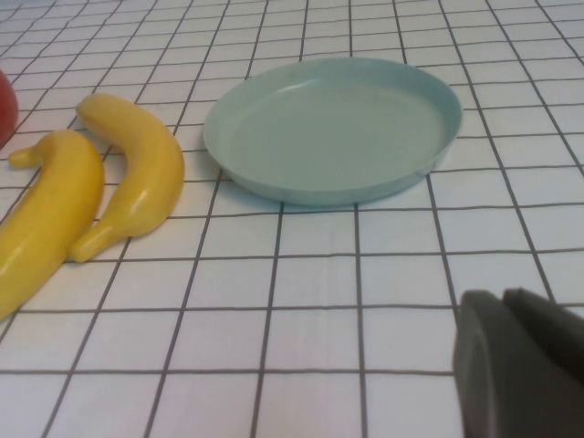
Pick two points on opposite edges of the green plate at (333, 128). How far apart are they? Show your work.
Actual size: about 20.0 cm
Edge pixels: (203, 132), (458, 132)
Size in the image = 458 - 203 = 255 px
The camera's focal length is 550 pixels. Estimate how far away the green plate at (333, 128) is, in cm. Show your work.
Distance = focal length * actual size / size in the image = 550 * 20.0 / 255 = 43.1 cm
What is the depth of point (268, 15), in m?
0.724
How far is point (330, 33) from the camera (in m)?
0.651
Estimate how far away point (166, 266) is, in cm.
36.1
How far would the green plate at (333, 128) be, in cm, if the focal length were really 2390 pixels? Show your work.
Distance = focal length * actual size / size in the image = 2390 * 20.0 / 255 = 187.5 cm
